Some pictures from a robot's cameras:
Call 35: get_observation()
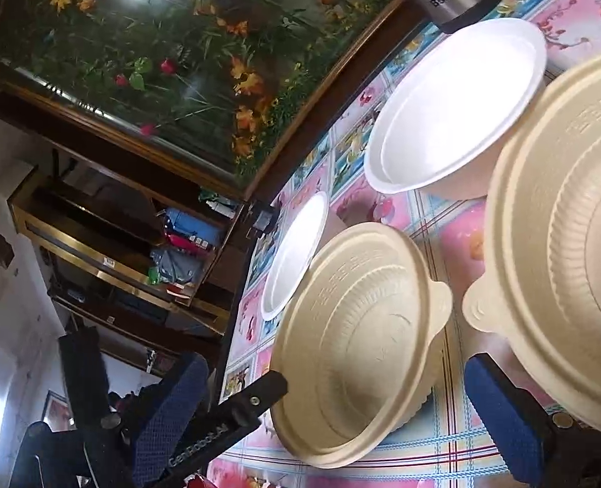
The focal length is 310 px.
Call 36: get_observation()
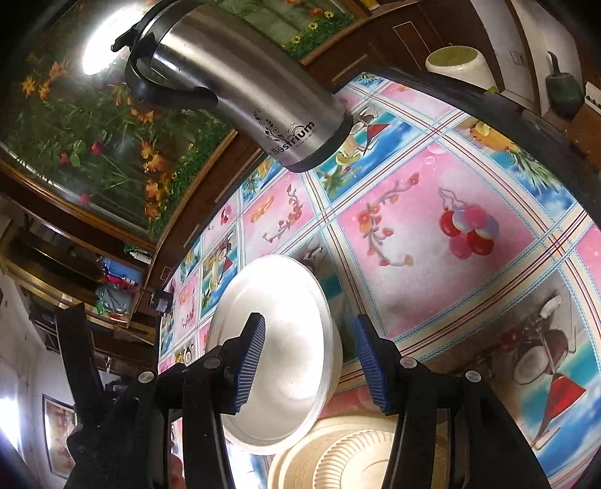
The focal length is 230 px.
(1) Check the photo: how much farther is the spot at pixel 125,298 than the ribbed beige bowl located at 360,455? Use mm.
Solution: 1354 millimetres
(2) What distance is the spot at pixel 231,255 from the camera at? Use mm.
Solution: 357 millimetres
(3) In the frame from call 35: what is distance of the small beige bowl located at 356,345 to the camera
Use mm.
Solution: 220 millimetres
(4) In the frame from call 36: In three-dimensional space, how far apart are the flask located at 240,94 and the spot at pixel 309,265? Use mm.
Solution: 201 millimetres
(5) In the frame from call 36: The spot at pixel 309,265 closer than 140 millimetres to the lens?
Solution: No
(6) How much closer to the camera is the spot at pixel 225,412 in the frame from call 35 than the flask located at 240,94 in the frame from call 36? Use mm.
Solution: 58 millimetres
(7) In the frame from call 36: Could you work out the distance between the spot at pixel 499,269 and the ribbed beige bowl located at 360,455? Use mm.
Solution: 156 millimetres
